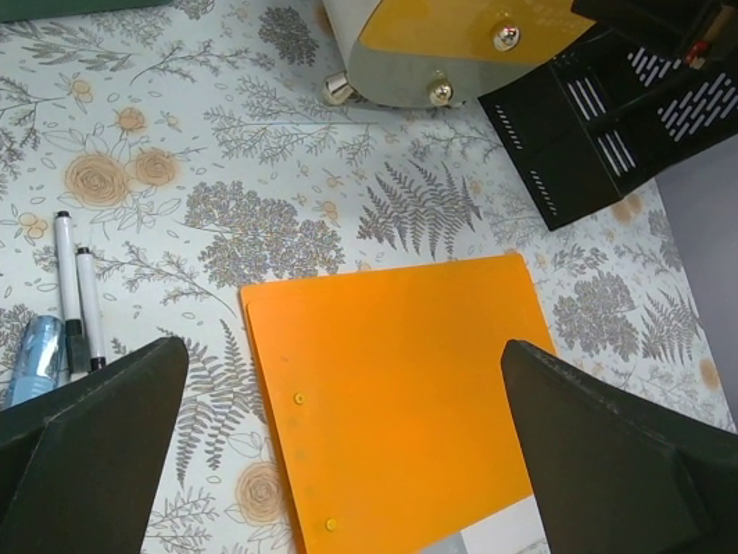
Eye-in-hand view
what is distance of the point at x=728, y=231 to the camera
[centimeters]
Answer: I'd estimate 73.8 cm.
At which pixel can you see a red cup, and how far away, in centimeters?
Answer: No red cup in view, so I can't say.
